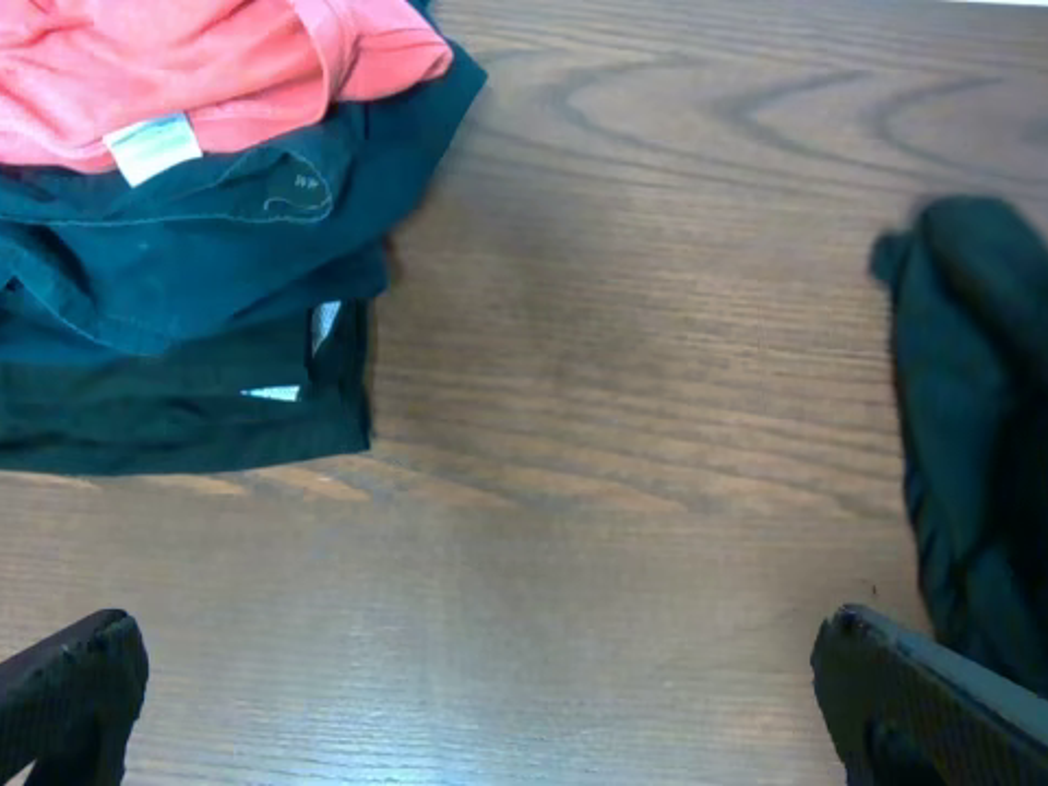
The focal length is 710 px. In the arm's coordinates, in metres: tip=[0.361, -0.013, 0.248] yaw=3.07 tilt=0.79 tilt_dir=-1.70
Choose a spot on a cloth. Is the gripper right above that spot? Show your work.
Cloth: pixel (1, 77)
Where the gripper would land: (447, 637)
Offset right in the image ≈ -0.188 m
Offset up in the image ≈ 0.212 m
Image right, in the arm's axes = (cos(yaw), sin(yaw)) = (cos(3.07), sin(3.07)) = (-0.997, 0.072)
Image up, in the arm's axes = (-sin(yaw), cos(yaw)) = (-0.072, -0.997)
Move = offset right * image right + offset up * image up = -0.188 * (-0.997, 0.072) + 0.212 * (-0.072, -0.997) = (0.172, -0.225) m
New position = tip + move = (0.361, -0.013) + (0.172, -0.225) = (0.533, -0.238) m
Length of the move = sqrt(0.172^2 + (-0.225)^2) = 0.283 m
Lined up (within 0.02 m)? 0.283 >= 0.02, so no
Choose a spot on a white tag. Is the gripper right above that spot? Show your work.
White tag: pixel (151, 145)
Where the gripper would land: (447, 637)
Offset right in the image ≈ -0.127 m
Offset up in the image ≈ 0.187 m
Image right, in the arm's axes = (cos(yaw), sin(yaw)) = (cos(3.07), sin(3.07)) = (-0.997, 0.072)
Image up, in the arm's axes = (-sin(yaw), cos(yaw)) = (-0.072, -0.997)
Move = offset right * image right + offset up * image up = -0.127 * (-0.997, 0.072) + 0.187 * (-0.072, -0.997) = (0.113, -0.196) m
New position = tip + move = (0.361, -0.013) + (0.113, -0.196) = (0.474, -0.209) m
Length of the move = sqrt(0.113^2 + (-0.196)^2) = 0.226 m
Lined up (within 0.02 m)? 0.226 >= 0.02, so no
